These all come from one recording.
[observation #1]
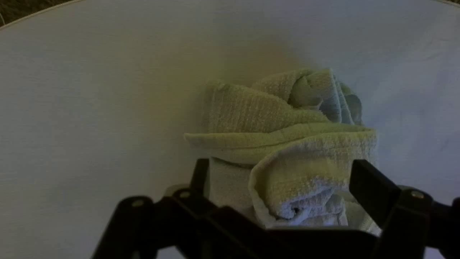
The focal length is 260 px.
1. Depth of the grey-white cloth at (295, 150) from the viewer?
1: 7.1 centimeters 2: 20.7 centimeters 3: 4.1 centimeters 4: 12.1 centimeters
2
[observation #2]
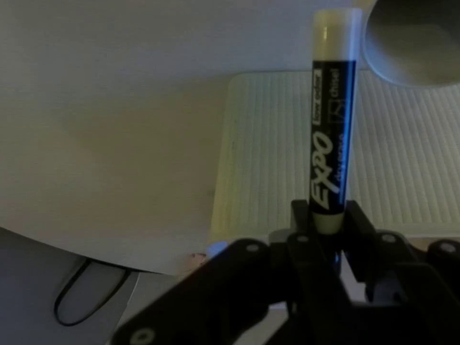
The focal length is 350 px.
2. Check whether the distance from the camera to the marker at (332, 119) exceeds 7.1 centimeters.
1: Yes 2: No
1
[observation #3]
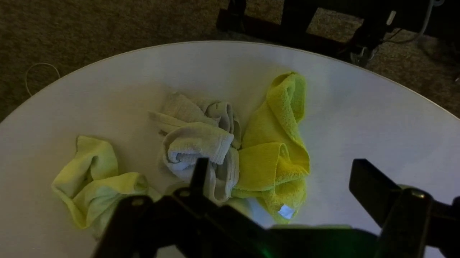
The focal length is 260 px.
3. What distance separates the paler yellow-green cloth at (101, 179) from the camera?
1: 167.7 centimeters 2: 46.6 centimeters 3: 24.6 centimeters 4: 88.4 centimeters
2
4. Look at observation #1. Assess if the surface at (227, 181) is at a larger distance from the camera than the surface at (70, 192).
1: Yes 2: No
2
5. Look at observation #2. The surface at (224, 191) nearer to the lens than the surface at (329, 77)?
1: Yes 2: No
2
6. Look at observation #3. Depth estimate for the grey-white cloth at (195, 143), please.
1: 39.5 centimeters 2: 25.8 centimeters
1
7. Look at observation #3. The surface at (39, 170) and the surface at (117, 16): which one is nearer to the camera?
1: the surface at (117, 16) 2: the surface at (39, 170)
2
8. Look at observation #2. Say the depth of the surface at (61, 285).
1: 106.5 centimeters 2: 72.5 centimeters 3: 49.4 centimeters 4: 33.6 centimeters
1
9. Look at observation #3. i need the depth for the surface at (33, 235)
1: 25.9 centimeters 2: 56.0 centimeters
2
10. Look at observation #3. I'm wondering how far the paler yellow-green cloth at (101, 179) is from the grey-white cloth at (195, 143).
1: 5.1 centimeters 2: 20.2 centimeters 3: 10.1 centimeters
2
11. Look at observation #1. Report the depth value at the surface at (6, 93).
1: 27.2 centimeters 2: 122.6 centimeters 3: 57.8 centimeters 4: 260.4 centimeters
1
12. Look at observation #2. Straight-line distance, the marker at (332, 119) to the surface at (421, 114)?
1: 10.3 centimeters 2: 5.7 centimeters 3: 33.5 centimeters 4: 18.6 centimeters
4
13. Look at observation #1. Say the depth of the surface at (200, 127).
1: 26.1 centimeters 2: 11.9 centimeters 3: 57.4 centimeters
1
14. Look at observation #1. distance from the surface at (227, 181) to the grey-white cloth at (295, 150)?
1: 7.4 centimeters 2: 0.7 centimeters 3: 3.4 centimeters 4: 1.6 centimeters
1
